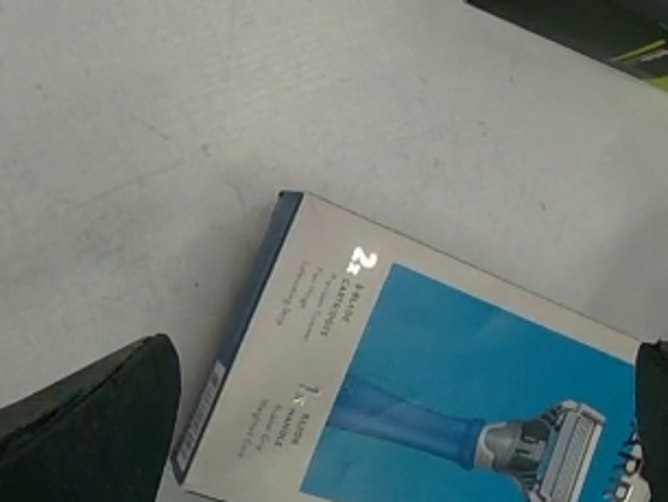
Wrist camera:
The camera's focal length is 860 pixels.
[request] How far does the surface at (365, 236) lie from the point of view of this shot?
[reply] Its depth is about 12.4 in.
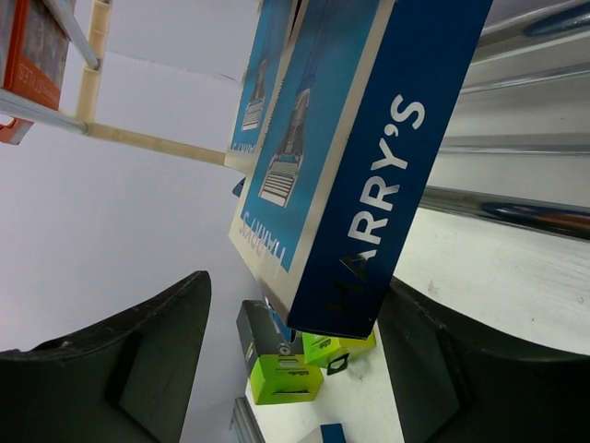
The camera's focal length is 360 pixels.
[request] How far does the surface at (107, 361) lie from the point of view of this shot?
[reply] Its depth is about 2.4 in.
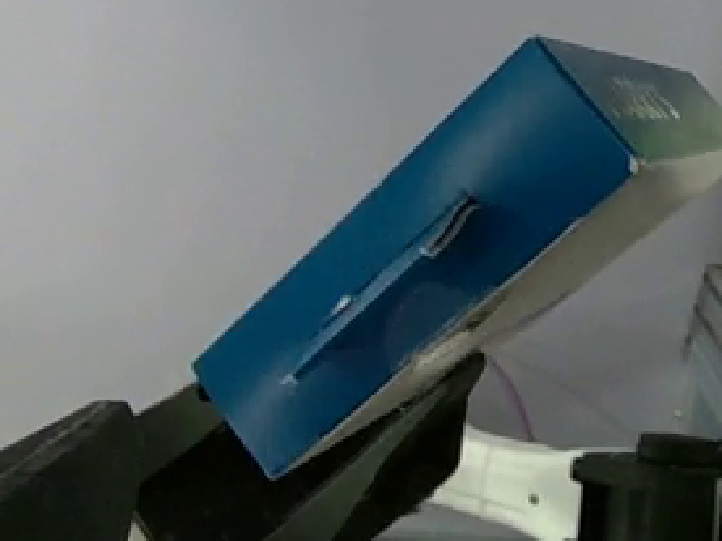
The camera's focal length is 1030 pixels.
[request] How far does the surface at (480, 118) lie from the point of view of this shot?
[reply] Its depth is about 7.9 in.
